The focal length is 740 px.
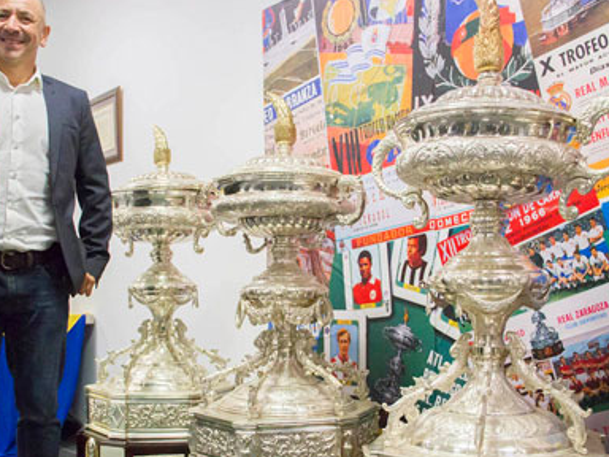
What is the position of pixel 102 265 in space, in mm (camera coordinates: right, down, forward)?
(-509, 94, 1846)

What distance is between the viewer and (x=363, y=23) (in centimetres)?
220

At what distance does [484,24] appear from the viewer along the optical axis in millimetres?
1326

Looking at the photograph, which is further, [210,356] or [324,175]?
[210,356]

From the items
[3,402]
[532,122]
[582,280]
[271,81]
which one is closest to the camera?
[532,122]

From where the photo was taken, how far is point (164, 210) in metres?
2.14

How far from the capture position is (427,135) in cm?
127

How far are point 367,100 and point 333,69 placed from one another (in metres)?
0.19

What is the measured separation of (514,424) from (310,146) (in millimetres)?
1332

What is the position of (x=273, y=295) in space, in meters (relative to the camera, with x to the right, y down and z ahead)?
(-0.07, 0.16, 1.72)

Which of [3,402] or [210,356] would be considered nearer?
[210,356]

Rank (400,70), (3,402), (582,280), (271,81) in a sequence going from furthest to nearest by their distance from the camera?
(3,402), (271,81), (400,70), (582,280)

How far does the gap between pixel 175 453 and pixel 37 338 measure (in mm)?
549

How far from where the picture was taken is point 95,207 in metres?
1.87

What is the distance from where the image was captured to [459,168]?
1.24 metres

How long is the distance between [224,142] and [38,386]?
1330 mm

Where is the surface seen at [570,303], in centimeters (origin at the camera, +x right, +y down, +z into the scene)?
(60, 17, 168)

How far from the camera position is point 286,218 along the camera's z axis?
5.63 ft

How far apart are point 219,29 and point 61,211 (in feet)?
4.52

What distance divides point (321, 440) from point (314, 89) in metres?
1.18

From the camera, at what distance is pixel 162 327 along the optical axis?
7.30ft

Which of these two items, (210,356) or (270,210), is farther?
(210,356)

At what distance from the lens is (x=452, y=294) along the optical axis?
1.30 m
